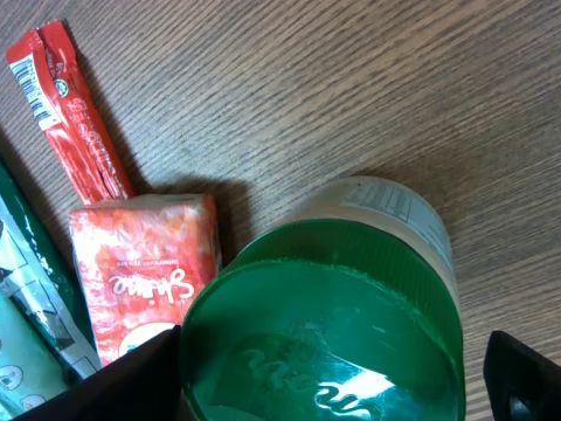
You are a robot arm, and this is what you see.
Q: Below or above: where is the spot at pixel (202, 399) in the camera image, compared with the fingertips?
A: below
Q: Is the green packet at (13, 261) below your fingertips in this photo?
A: no
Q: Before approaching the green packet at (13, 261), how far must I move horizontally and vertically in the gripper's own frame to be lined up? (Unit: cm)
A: left by 16.5 cm, then down by 3.2 cm
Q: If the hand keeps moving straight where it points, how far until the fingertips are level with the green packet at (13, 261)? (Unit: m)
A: 0.090 m
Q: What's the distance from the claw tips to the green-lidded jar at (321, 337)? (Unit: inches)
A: 0.7 in
